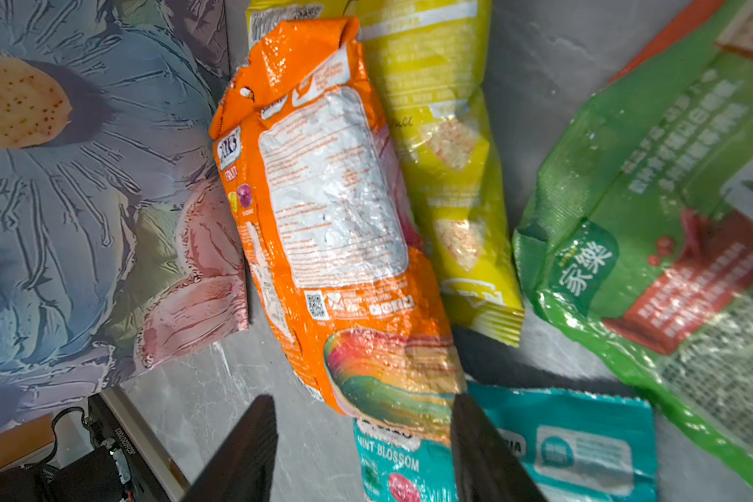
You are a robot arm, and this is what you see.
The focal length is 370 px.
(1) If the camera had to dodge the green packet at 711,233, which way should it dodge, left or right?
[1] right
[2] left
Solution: 2
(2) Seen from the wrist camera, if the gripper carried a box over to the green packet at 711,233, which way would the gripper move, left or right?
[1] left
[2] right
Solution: 2
